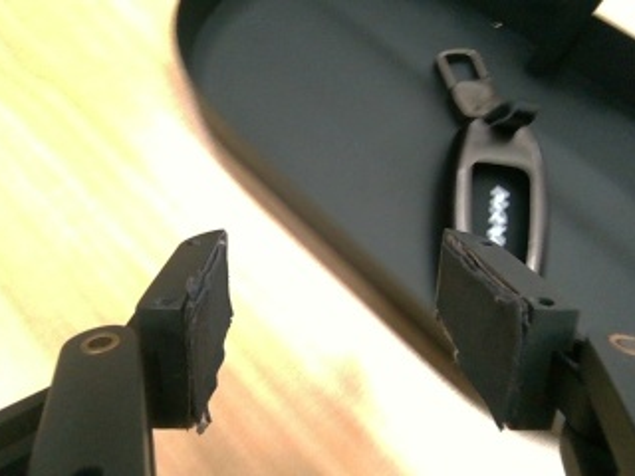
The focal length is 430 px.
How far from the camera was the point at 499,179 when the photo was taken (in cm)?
18.2

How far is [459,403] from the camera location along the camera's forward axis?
0.164 metres

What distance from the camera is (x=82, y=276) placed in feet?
0.573

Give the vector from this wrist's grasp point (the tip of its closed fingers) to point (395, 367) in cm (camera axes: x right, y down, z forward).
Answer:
(2.7, 4.4, 5.5)

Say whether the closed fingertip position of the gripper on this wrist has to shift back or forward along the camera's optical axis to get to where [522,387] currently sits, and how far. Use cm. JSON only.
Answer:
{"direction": "back", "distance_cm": 3.9}

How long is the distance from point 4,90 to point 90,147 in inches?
2.36

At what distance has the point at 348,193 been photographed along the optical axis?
0.193 meters

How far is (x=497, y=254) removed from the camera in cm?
8.9

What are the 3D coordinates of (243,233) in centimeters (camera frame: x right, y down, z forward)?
(-3.2, -0.2, 18.5)

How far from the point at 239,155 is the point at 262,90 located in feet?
0.138

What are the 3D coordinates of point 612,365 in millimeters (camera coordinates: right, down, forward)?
(41, 18, 61)

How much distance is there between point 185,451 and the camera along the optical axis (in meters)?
0.154

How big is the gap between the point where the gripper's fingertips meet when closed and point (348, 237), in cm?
5.0

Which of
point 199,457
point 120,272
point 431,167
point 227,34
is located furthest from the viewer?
point 227,34

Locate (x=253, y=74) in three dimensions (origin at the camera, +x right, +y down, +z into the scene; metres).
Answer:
(-0.033, -0.082, 0.215)

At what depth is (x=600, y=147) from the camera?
206 mm

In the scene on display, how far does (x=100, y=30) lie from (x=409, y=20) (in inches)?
6.50

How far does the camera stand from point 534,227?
0.173m

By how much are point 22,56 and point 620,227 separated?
298 millimetres

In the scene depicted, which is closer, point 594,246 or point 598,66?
point 594,246

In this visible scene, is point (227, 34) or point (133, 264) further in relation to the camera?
point (227, 34)

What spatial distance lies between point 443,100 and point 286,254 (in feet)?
0.360

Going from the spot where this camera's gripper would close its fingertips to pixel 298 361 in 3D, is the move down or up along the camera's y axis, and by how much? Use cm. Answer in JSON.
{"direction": "down", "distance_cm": 4.2}

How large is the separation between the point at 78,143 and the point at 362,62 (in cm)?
14.4

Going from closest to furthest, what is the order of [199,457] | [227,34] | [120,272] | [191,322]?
[191,322] < [199,457] < [120,272] < [227,34]

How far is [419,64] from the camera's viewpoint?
22.1 centimetres

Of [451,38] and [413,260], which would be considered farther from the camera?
[451,38]
